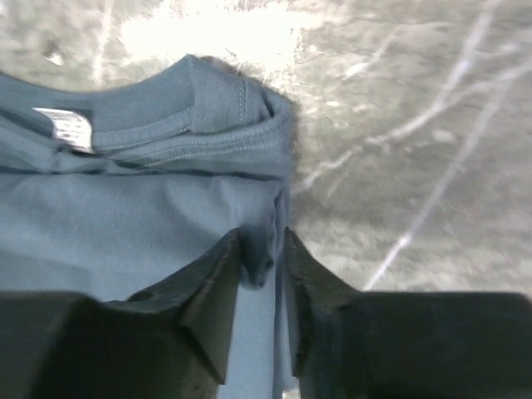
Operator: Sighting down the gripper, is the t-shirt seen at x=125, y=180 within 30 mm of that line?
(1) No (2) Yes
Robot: (1) No
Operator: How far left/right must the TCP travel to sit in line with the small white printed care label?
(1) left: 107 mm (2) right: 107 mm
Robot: (1) left: 107 mm
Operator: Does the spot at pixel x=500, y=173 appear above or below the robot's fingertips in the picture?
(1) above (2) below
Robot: (1) above
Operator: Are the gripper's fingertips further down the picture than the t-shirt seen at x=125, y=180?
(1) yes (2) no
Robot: (1) yes
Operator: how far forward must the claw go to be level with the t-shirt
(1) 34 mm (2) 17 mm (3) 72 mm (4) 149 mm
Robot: (1) 34 mm
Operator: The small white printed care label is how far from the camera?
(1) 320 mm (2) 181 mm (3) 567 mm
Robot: (2) 181 mm
